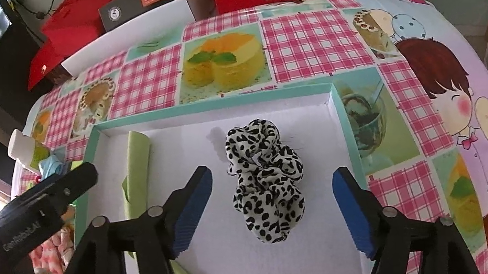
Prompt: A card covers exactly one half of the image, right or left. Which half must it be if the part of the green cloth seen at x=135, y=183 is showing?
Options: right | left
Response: right

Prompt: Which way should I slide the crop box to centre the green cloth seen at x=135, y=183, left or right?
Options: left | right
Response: left

